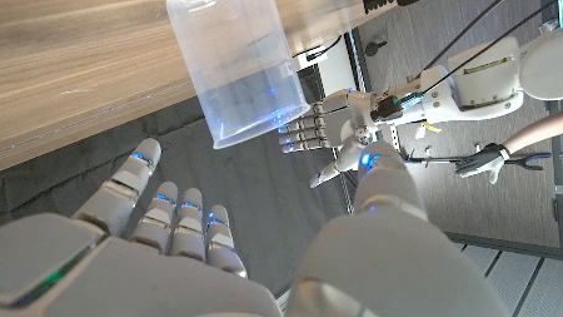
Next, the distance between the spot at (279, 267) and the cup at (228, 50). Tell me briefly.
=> roughly 113.1 centimetres
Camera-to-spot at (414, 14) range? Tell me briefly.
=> I'd estimate 193.7 centimetres.
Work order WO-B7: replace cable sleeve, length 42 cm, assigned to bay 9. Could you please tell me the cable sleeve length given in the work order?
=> 42 cm
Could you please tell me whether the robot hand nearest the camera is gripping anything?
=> No, it appears empty
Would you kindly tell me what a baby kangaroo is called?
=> A joey
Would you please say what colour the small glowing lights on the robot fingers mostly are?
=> Mostly blue
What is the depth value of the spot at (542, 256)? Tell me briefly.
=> Its depth is about 190.1 centimetres.
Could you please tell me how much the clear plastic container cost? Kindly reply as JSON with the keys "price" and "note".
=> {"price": null, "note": "The price can't be told from the photo."}
